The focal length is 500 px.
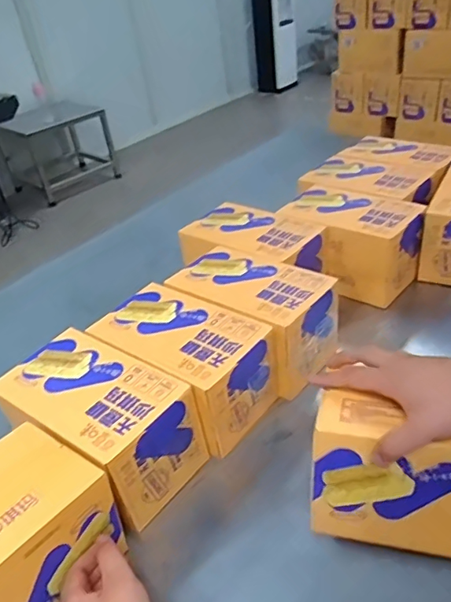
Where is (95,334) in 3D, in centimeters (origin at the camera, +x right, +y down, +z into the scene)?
(-17.2, 4.6, 66.6)

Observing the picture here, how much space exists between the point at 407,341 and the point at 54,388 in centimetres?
59.1

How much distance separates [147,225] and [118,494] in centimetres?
63.7

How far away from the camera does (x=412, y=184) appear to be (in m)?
0.92

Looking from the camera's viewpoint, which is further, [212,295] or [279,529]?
[212,295]

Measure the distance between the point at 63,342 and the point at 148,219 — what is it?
44.2 cm

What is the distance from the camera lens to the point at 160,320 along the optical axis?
678 millimetres

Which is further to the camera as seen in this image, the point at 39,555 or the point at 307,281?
the point at 307,281

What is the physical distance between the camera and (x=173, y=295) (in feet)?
2.34

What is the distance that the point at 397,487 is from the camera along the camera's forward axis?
44.8cm

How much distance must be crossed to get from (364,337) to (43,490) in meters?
0.61

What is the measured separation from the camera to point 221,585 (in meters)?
0.50

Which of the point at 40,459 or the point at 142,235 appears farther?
the point at 142,235

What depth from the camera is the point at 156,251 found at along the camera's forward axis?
105.1 centimetres

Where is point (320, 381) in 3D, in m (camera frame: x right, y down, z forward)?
(0.099, 0.084, 0.514)

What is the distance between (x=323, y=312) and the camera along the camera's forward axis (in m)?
0.70

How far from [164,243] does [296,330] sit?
49.0 cm

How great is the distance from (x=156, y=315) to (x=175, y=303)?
0.03 m

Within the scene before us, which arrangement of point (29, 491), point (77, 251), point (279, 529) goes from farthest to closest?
1. point (77, 251)
2. point (279, 529)
3. point (29, 491)

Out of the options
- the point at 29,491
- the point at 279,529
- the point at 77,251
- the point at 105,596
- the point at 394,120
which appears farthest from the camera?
the point at 394,120

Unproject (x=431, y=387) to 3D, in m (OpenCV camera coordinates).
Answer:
(0.184, 0.078, 0.439)

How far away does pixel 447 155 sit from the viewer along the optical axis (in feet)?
3.30

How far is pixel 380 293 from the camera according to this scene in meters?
0.85
